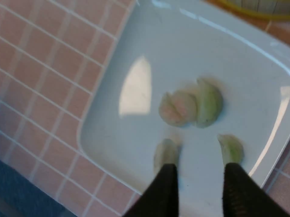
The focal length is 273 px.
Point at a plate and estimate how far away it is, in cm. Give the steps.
Position in the image: (172, 45)
Edges: (108, 65), (280, 154)
Size in pixels = sqrt((280 - 108)^2 + (154 - 65)^2) = 194 px
True size ≈ 24.8 cm
Distance = focal length * true size / size in pixels = 273 * 24.8 / 194 = 34.9 cm
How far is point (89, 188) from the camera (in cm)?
38.1
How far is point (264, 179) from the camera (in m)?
0.337
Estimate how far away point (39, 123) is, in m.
0.392
